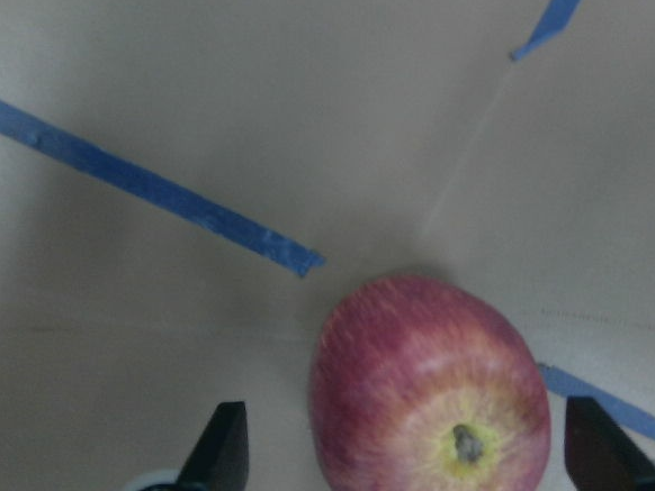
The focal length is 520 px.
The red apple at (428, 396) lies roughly 0.026 m from the fingertips.
